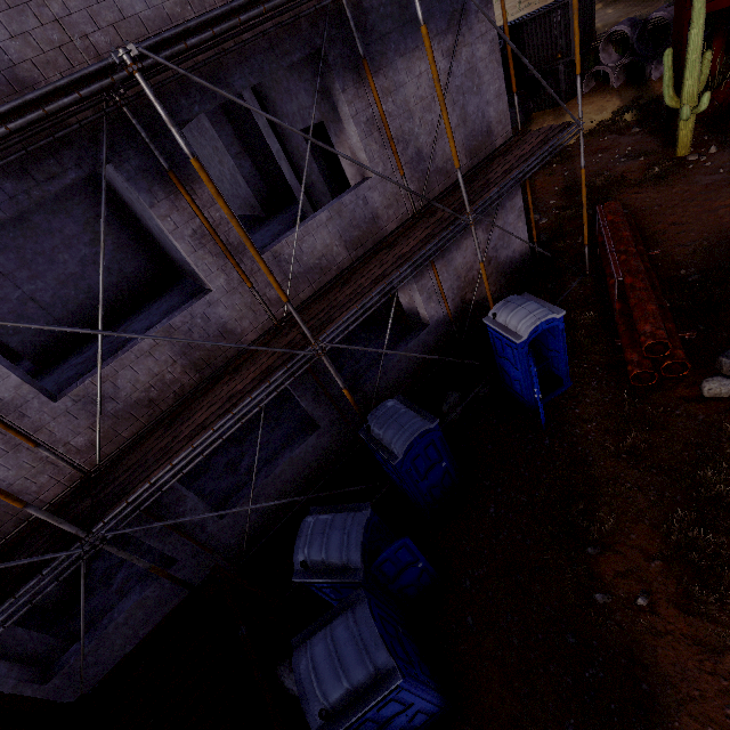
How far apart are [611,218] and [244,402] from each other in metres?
11.7

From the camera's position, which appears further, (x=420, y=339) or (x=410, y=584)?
(x=420, y=339)

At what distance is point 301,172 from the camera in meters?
10.3

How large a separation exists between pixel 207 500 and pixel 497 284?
1049cm

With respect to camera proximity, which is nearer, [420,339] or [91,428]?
[91,428]

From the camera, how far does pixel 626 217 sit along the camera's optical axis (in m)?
11.2

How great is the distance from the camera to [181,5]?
198 inches

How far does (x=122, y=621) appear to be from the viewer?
7301mm

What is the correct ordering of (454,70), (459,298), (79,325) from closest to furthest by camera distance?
(454,70), (459,298), (79,325)

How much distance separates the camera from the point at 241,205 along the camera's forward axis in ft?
51.9

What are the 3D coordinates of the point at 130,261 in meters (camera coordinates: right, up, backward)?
(-7.82, 3.44, -12.17)

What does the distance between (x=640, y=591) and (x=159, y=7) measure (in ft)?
35.4

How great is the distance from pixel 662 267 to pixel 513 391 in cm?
577

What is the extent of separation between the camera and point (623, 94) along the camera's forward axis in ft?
63.9

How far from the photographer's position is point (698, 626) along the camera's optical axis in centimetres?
504

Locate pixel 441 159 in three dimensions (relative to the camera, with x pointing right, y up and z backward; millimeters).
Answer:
(1778, 4755, -8430)

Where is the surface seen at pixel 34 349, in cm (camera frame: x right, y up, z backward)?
(-1033, 48, -1142)

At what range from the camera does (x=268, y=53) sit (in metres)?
5.80

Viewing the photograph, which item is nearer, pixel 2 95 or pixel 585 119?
pixel 2 95

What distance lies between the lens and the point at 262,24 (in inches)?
215

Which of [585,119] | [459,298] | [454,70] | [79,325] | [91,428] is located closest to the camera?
[91,428]

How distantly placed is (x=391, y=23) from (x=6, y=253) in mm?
11759

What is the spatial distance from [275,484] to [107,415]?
381 cm
